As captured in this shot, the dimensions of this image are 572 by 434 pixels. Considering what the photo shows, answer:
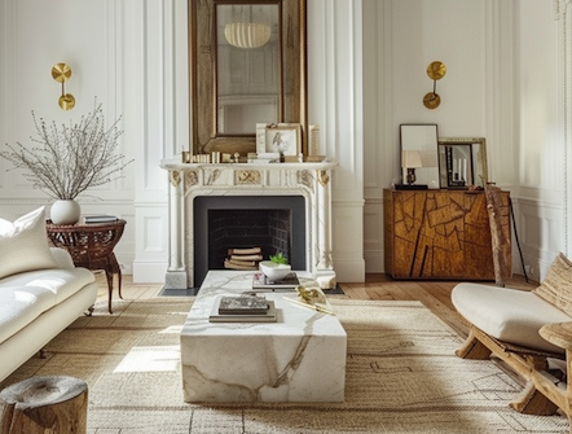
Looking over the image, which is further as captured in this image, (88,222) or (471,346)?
(88,222)

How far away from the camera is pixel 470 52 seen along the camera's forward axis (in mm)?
5464

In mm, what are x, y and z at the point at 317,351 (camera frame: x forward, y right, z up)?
(2484, 137, -595)

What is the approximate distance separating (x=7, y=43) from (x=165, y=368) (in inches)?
156

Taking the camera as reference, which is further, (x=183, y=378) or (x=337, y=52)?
(x=337, y=52)

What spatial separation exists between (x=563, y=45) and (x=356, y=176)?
6.65ft

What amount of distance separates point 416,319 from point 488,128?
2536 mm

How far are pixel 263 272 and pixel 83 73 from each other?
3.17 m

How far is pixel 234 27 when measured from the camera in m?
4.82

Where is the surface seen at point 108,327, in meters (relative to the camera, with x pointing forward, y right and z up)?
(3.61, -1.19, -0.73)

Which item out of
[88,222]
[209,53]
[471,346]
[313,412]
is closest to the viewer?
[313,412]

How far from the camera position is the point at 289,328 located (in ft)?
8.30

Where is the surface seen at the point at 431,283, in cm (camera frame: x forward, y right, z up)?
(517, 133, -60)

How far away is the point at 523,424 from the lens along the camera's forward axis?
2.40 m

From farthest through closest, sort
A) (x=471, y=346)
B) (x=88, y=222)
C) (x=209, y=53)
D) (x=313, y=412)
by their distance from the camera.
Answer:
1. (x=209, y=53)
2. (x=88, y=222)
3. (x=471, y=346)
4. (x=313, y=412)

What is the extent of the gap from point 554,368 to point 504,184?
2.91 metres

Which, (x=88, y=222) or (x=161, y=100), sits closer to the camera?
(x=88, y=222)

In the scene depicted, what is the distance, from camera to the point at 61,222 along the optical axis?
12.9ft

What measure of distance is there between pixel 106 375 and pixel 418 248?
325 cm

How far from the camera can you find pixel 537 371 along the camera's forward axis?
2541mm

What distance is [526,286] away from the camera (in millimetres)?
5095

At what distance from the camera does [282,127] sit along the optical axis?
4935 millimetres

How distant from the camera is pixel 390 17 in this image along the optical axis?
5378 mm
